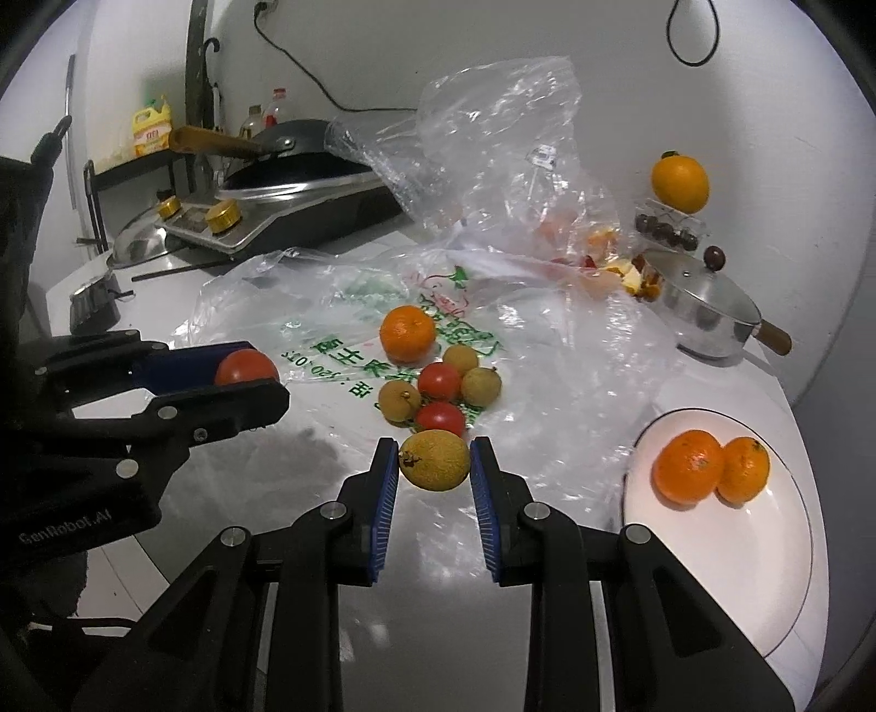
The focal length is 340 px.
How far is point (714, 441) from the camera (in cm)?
13.6
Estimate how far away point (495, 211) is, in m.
0.321
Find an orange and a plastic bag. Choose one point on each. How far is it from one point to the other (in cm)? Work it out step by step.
Orange: pixel (405, 329), depth ≈ 22.9 cm
Plastic bag: pixel (488, 151), depth ≈ 30.4 cm
Offset across the image ≈ 21.2 cm
Depth offset = 30.4 − 22.9 = 7.5 cm
Distance = √(offset across the image² + depth offset²) = √(21.2² + 7.5²) = 22.5 cm
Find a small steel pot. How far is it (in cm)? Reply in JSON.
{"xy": [713, 317], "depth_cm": 24.3}
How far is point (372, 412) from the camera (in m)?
0.208
